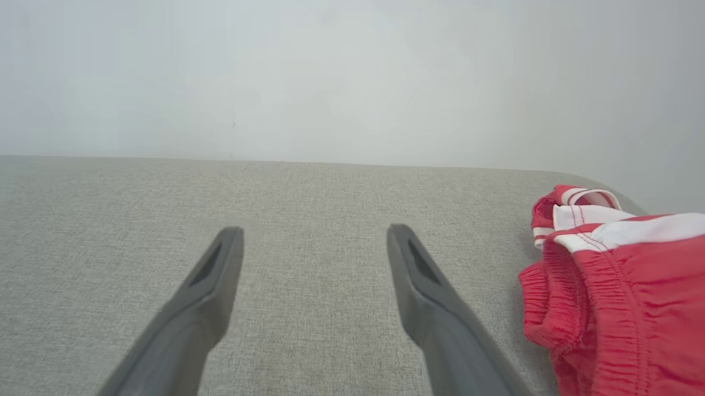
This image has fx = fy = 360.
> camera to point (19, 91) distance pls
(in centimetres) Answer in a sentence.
The camera is separated from point (19, 91) by 52.6 cm.
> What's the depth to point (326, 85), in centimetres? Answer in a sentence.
The z-distance from the camera to point (326, 85) is 54.8 cm.
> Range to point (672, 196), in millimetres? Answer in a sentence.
The camera sees point (672, 196) at a depth of 650 mm.
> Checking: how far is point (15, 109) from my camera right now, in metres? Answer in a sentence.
Point (15, 109) has a depth from the camera of 0.536 m.
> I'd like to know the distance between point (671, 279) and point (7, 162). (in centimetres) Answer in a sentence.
The estimated distance from point (7, 162) to point (671, 279) is 59.8 cm.
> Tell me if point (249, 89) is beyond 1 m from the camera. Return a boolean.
false
